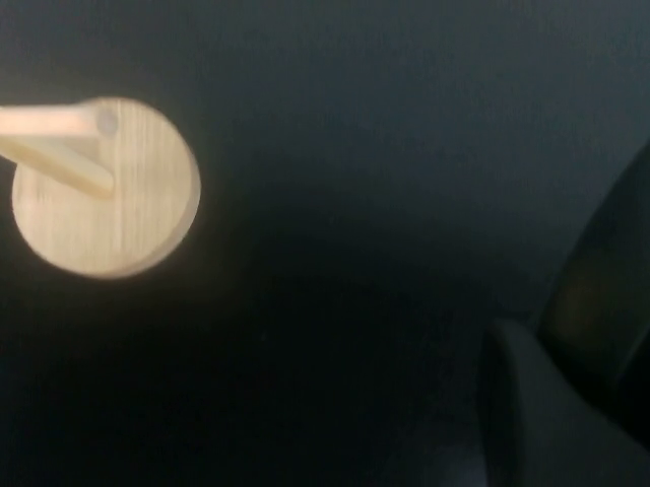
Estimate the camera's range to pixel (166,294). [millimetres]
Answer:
From the viewpoint of this photo, pixel (166,294) is 236 millimetres away.
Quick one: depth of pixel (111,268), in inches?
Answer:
Pixel (111,268) appears at a camera distance of 9.1 inches.
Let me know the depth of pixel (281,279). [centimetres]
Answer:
In camera coordinates, pixel (281,279) has a depth of 23.3 centimetres.
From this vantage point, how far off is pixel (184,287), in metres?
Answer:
The z-distance from the camera to pixel (184,287) is 0.236 metres.
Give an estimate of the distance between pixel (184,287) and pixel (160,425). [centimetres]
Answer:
Pixel (160,425) lies at a distance from pixel (184,287) of about 5.1 centimetres.
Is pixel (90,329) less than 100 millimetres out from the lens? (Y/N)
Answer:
N.
